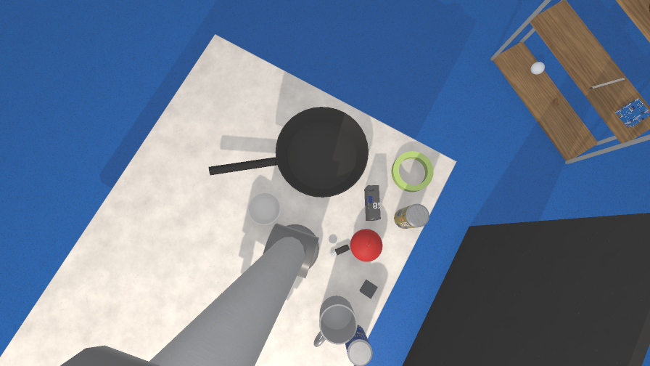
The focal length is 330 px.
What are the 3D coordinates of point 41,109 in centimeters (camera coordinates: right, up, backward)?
(-134.2, 34.9, -158.1)

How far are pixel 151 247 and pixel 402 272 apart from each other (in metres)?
1.024

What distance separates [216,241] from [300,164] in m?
0.297

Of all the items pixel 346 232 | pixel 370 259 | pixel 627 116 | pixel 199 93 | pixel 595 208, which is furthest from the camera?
pixel 595 208

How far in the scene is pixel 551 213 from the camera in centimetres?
151.6

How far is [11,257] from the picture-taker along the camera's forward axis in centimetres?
147.1

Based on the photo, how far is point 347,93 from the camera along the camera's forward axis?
63.11 inches

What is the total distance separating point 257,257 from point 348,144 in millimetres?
381

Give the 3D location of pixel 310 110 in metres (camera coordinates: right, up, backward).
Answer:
(-0.039, 0.190, -0.880)

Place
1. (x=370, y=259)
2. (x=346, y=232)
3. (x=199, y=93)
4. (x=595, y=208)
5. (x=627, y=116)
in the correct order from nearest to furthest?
(x=370, y=259) → (x=346, y=232) → (x=199, y=93) → (x=627, y=116) → (x=595, y=208)

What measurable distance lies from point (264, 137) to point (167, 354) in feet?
2.377

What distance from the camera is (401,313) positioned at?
4.736ft

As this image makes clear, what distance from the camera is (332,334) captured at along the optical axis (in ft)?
2.570

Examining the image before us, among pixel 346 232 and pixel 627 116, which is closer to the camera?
pixel 346 232

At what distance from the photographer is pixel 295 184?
858 mm

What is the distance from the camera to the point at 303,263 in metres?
0.695

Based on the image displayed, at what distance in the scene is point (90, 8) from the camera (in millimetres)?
1667

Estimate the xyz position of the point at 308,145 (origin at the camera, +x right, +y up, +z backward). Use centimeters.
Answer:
(-4.4, 10.1, -90.4)

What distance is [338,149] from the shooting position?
0.903m

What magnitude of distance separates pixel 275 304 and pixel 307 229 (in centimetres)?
44.3

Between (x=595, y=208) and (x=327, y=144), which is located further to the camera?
(x=595, y=208)

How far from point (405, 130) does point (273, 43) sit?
0.769 meters

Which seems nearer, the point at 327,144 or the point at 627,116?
the point at 327,144
